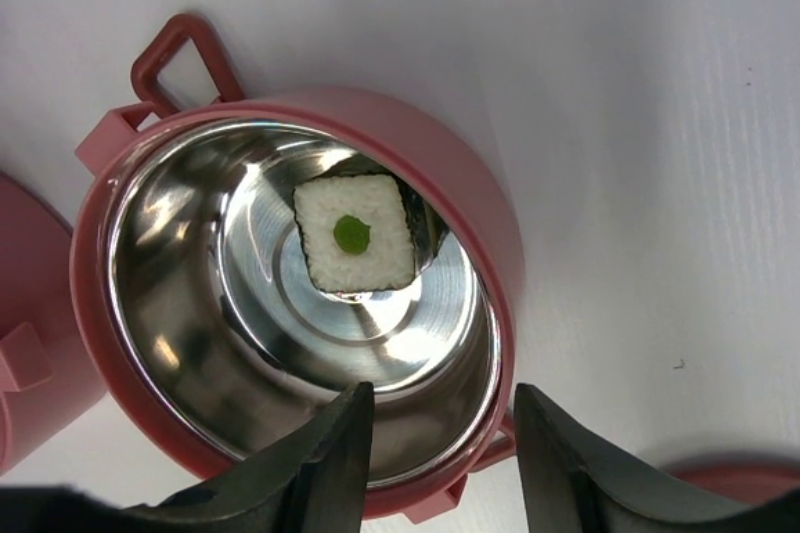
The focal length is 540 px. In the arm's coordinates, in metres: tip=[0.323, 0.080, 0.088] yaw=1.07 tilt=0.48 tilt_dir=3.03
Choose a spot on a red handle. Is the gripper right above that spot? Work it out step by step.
Red handle: pixel (183, 28)
Spot straight below the gripper: (479, 297)
Offset right in the image ~ -0.107 m
Offset up in the image ~ 0.097 m
Image right, in the arm's axes = (cos(yaw), sin(yaw)) = (cos(1.07), sin(1.07)) = (0.480, 0.877)
Image up, in the arm's axes = (-sin(yaw), cos(yaw)) = (-0.877, 0.480)
Move = offset right * image right + offset up * image up = -0.107 * (0.480, 0.877) + 0.097 * (-0.877, 0.480) = (-0.136, -0.047) m
New position = tip + move = (0.323, 0.080) + (-0.136, -0.047) = (0.187, 0.033) m
Distance to move = sqrt((-0.136)**2 + (-0.047)**2) = 0.144 m
Lined up (within 0.02 m)? 0.144 >= 0.02, so no
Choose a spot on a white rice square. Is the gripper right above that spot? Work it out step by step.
White rice square: pixel (370, 200)
Spot straight below the gripper: (479, 297)
Offset right in the image ~ -0.034 m
Offset up in the image ~ 0.042 m
Image right, in the arm's axes = (cos(yaw), sin(yaw)) = (cos(1.07), sin(1.07)) = (0.480, 0.877)
Image up, in the arm's axes = (-sin(yaw), cos(yaw)) = (-0.877, 0.480)
Move = offset right * image right + offset up * image up = -0.034 * (0.480, 0.877) + 0.042 * (-0.877, 0.480) = (-0.053, -0.010) m
New position = tip + move = (0.323, 0.080) + (-0.053, -0.010) = (0.270, 0.070) m
Distance to move = sqrt((-0.053)**2 + (-0.010)**2) = 0.054 m
Lined up (within 0.02 m)? 0.054 >= 0.02, so no
